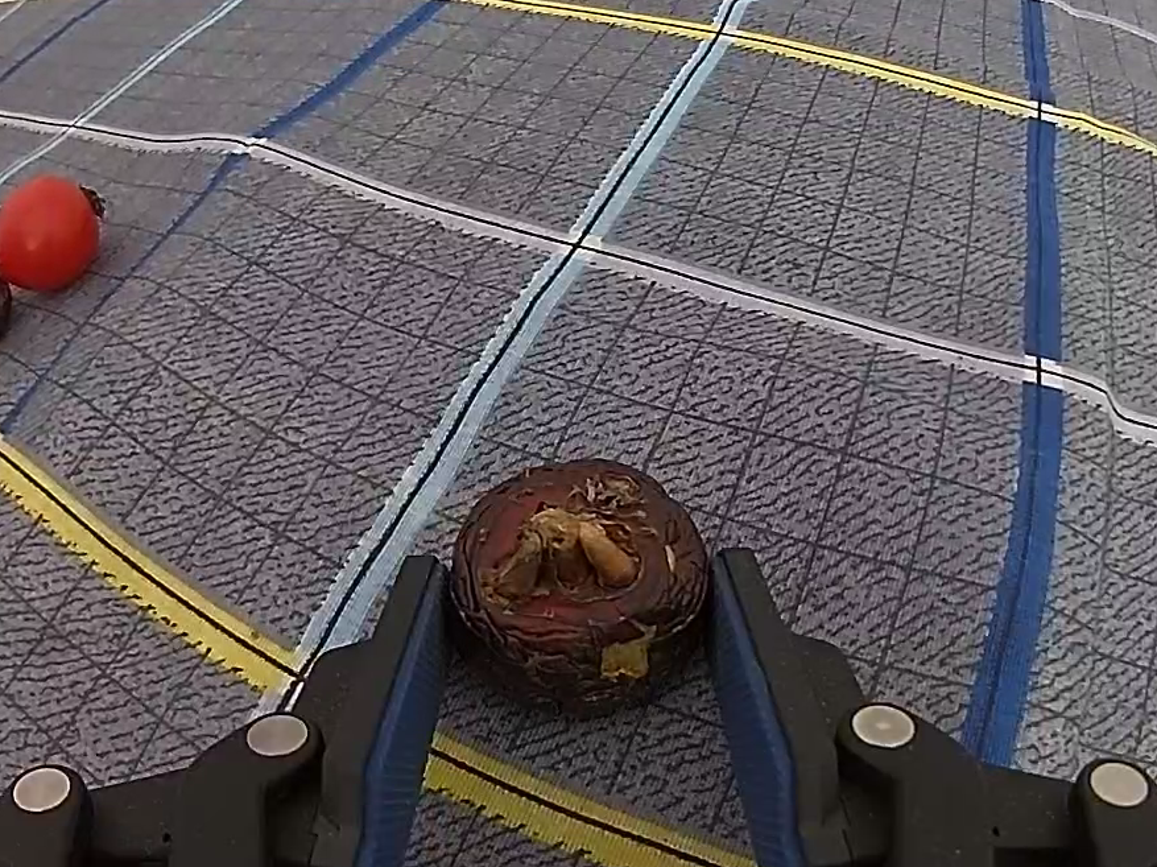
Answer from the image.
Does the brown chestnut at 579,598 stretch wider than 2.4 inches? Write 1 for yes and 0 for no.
0

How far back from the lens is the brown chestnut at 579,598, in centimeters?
Close to 10.8 centimeters.

